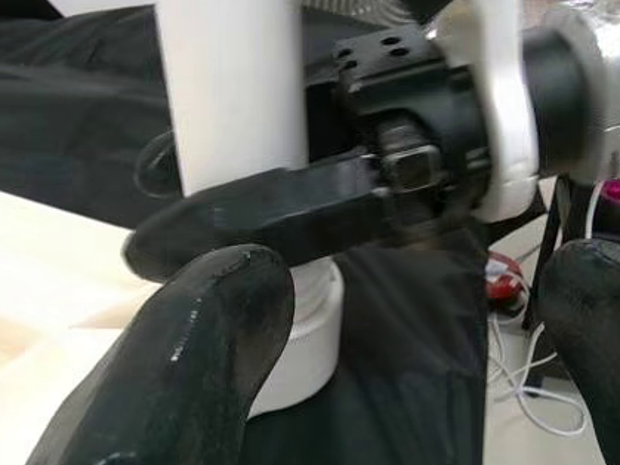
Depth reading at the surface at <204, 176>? It's about 166 mm away.
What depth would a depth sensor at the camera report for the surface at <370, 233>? The camera is 157 mm from the surface at <370, 233>.
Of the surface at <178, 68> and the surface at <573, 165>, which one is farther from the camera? the surface at <573, 165>
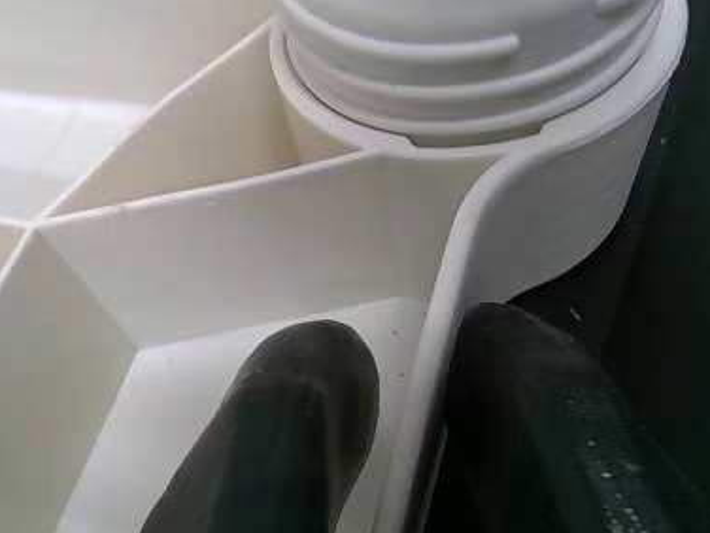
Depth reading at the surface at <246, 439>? It's about 67 mm away.
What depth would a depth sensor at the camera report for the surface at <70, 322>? The camera is 136 mm from the surface at <70, 322>.
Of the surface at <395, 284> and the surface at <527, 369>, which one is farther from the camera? the surface at <395, 284>
